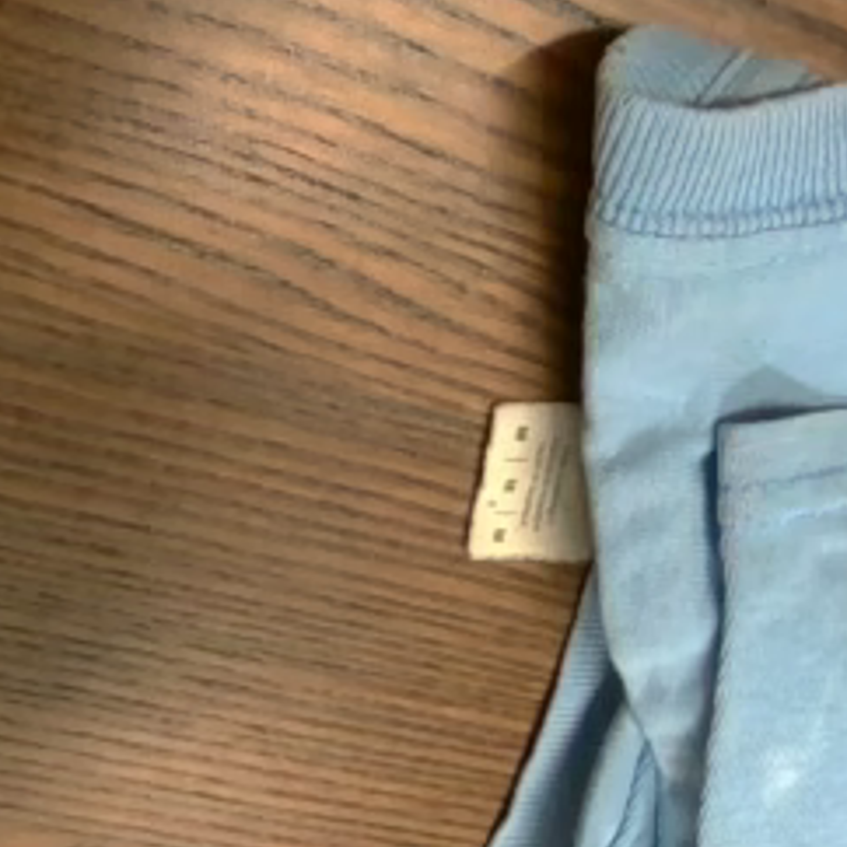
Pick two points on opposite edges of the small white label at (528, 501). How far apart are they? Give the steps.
Real span ≈ 2.7 cm
Endpoints: (528, 404), (528, 561)
Span in the image = 561 - 404 = 157 px
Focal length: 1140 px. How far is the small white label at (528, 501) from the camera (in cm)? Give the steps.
Depth = focal length × real span / span in the image = 1140 × 2.7 / 157 = 19.6 cm
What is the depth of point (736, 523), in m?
0.168
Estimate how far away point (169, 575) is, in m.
0.182
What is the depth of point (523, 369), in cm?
17.6
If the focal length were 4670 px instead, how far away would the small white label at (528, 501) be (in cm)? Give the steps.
Depth = focal length × real span / span in the image = 4670 × 2.7 / 157 = 80.3 cm
